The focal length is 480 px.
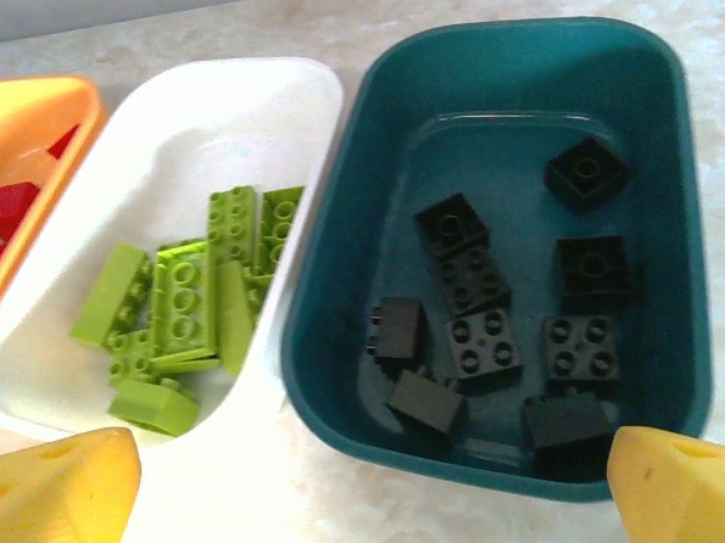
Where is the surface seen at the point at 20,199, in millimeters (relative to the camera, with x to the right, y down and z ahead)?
(-249, -53, 349)

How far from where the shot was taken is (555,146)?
0.966ft

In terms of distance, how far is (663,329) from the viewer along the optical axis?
196 mm

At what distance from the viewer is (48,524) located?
0.069m

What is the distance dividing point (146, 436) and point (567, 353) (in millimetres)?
217

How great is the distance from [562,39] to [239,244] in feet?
0.730

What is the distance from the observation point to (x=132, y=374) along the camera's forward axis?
26.3 cm

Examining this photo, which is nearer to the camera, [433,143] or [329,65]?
[433,143]

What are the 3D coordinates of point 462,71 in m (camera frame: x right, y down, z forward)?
(0.061, -0.123, 0.292)

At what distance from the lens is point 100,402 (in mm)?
289

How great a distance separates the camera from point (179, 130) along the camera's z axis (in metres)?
0.352

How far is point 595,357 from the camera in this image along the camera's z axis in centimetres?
21.6

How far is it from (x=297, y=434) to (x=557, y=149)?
0.746ft

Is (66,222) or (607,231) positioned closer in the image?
(607,231)

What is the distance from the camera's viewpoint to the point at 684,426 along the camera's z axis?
0.156 m

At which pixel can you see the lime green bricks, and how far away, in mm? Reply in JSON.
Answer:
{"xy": [189, 297], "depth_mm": 262}

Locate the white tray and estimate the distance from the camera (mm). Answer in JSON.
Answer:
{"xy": [312, 96], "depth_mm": 312}

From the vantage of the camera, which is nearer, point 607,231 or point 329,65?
point 607,231

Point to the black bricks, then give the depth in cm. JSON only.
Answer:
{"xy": [481, 341], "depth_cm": 23.2}

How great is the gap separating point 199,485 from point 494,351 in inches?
6.69
